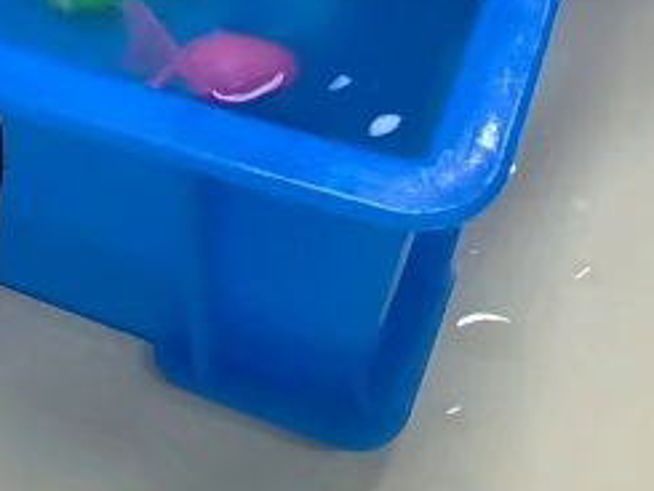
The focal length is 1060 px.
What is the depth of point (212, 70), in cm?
21.3
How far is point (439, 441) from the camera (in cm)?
19.3
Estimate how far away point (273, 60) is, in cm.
21.7
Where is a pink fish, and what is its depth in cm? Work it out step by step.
Location: (230, 68)
Opposite edges: (130, 38), (286, 87)
Size in pixels = √((286 - 130)² + (87 - 38)²) = 164 px
True size ≈ 3.3 cm
Distance = focal length · true size / size in pixels = 1060 · 3.3 / 164 = 21.3 cm
